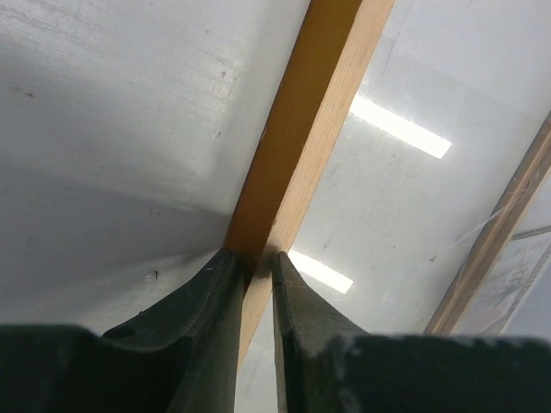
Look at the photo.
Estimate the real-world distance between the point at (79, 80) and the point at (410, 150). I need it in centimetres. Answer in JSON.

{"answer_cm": 17.4}

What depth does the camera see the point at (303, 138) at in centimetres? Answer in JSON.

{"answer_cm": 13.6}

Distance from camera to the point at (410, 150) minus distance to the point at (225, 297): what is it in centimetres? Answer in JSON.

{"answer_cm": 11.8}

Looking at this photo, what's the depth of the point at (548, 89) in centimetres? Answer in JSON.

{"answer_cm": 32.2}

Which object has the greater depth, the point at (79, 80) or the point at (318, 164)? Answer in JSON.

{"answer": "point at (318, 164)"}

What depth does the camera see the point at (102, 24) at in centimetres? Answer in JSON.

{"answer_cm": 9.4}

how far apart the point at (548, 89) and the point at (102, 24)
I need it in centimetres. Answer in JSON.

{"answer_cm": 35.0}

